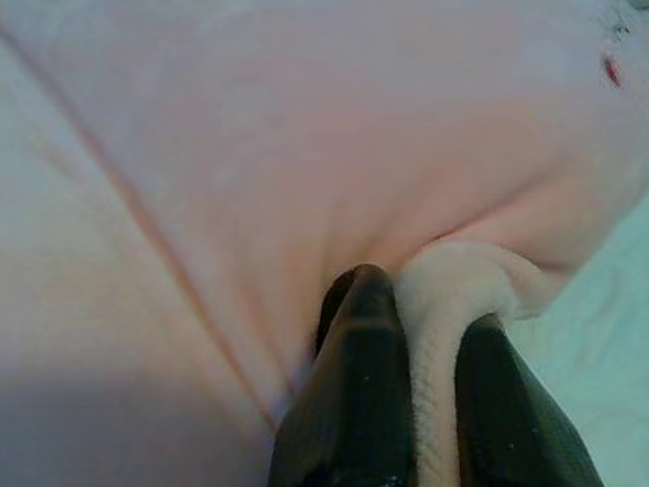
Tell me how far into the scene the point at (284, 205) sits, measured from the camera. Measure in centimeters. 10.2 cm
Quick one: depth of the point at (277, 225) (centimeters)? 10.1 cm
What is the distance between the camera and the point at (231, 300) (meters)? 0.096 m
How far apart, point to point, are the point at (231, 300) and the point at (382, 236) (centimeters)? 2.9 cm
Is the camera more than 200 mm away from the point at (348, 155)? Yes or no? No
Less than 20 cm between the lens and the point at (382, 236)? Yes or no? Yes
